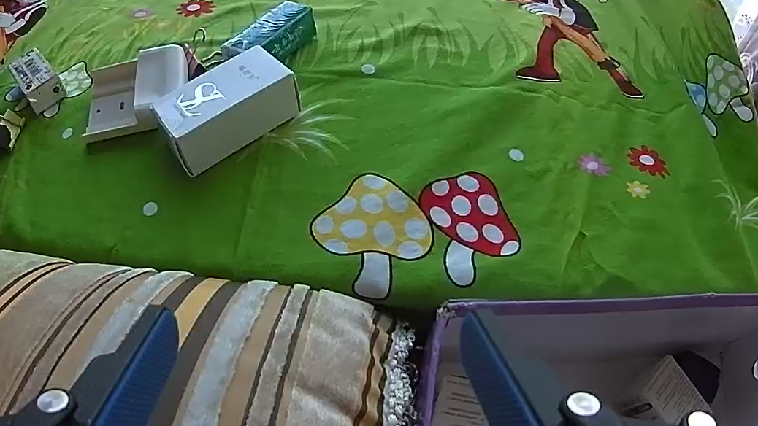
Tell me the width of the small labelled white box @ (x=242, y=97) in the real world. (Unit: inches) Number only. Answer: 2.1
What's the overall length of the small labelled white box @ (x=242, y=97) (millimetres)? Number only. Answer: 84
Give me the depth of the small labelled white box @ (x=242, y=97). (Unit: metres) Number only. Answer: 0.257
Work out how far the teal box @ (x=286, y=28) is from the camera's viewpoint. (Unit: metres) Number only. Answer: 0.312
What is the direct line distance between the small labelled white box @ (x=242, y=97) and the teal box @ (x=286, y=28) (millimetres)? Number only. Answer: 86
